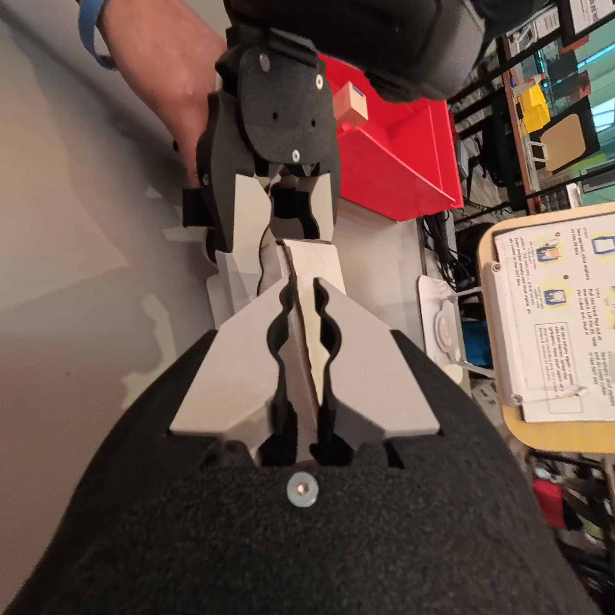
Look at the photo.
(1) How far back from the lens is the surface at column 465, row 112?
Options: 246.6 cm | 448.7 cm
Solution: 246.6 cm
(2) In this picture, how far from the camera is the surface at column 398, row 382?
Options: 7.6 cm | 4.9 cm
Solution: 7.6 cm
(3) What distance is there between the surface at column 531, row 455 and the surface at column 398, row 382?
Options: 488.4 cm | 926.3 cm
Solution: 488.4 cm
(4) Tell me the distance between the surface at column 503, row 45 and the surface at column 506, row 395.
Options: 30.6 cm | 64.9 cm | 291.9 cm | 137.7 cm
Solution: 291.9 cm
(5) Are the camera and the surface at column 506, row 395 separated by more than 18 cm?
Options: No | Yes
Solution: Yes
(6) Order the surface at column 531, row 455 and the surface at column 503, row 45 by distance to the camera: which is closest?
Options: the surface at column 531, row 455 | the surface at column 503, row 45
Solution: the surface at column 503, row 45
